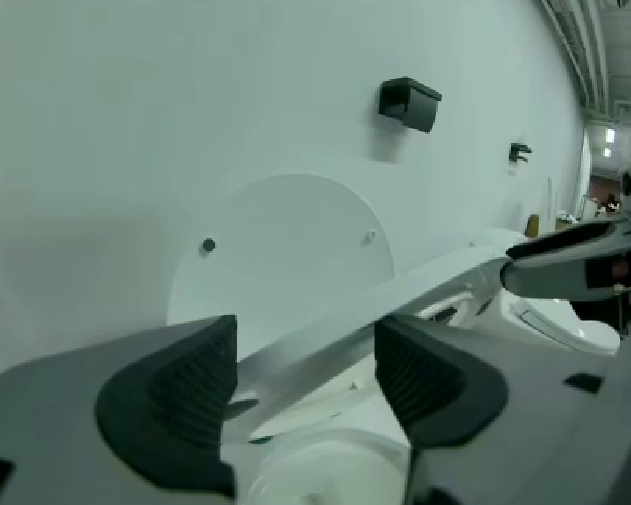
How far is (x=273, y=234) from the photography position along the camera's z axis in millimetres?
303

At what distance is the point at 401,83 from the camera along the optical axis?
1.671 feet

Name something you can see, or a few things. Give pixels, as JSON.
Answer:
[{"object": "seat", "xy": [433, 281]}]

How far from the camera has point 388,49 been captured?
52.8 cm

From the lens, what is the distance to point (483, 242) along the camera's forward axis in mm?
833

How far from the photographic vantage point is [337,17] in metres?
0.428

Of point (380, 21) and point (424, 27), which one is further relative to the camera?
point (424, 27)

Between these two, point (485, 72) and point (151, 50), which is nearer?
point (151, 50)

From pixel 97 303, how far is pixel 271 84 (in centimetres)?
71.8

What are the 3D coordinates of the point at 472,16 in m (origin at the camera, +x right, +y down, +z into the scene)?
(0.747, -1.012, 0.600)

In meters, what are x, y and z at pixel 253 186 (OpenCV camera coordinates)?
(-0.078, -0.080, 0.274)

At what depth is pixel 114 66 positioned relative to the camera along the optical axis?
0.942 ft

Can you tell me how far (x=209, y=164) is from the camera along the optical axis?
477mm

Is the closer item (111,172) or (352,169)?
(111,172)

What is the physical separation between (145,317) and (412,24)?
4.031 feet

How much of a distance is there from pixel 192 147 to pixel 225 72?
18.8 cm

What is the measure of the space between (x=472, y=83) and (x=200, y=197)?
116.9 cm

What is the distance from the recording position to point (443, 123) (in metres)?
0.748
